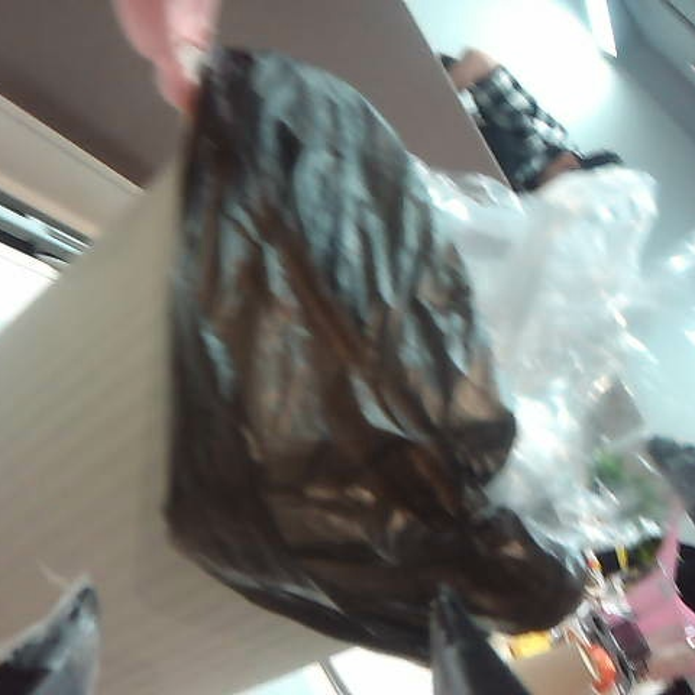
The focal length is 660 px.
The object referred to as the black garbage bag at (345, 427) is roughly 7 inches long.
